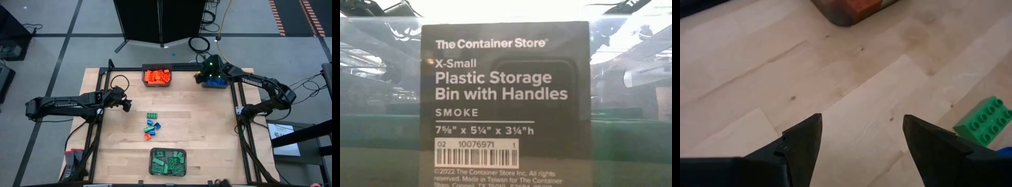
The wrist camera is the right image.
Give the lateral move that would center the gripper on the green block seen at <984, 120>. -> right: 14.9 centimeters
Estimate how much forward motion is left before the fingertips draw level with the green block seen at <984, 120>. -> 7.6 centimeters
